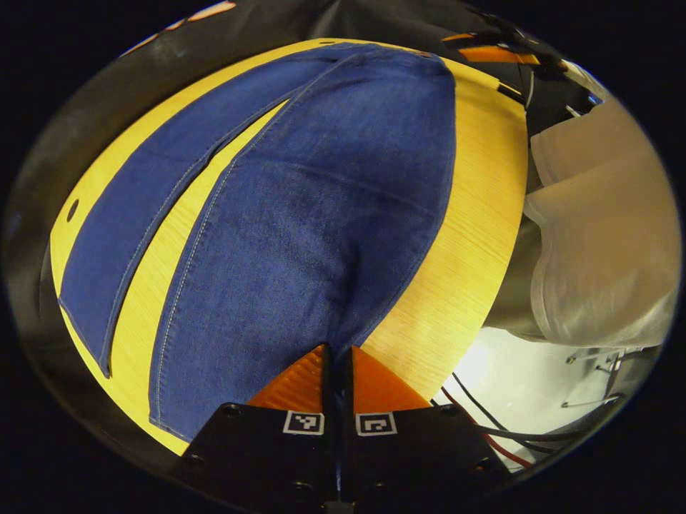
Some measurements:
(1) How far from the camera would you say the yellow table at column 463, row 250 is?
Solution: 0.146m
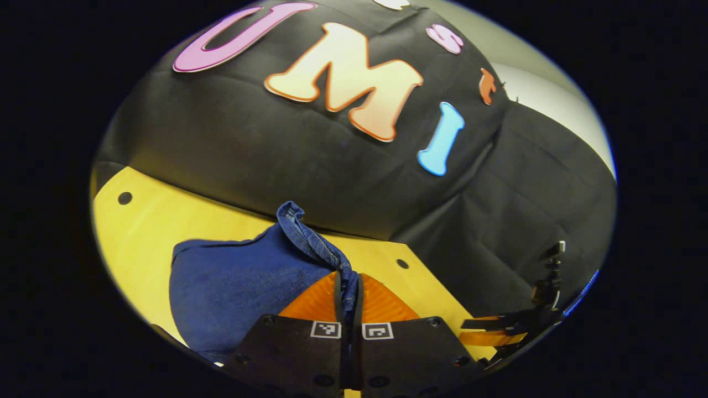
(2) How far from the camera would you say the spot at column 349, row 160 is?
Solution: 0.415m
